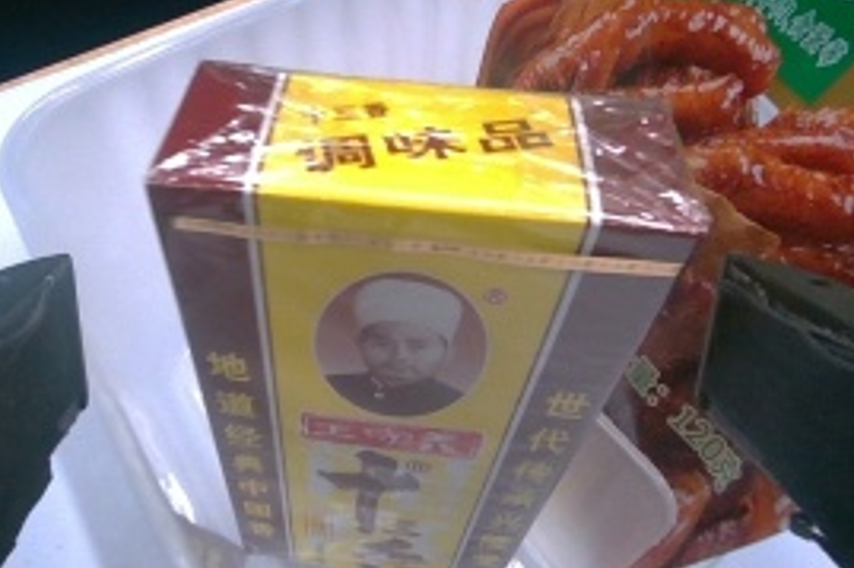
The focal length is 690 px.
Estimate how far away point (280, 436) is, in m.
0.114
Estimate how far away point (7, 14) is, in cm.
105.4
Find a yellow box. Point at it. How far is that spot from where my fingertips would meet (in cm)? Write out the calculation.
Where the fingertips would meet: pixel (386, 283), depth: about 11.2 cm
Yellow box: pixel (430, 236), depth: about 7.5 cm
Ahead = object depth - fingertip depth = 7.5 - 11.2 = -3.7 cm
Right of the fingertips: about 0.2 cm
Down from the fingertips: about -0.7 cm
Distance = sqrt(ahead^2 + right^2 + down^2) = sqrt((-3.7)^2 + 0.2^2 + (-0.7)^2) = 3.8 cm
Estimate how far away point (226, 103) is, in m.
0.083
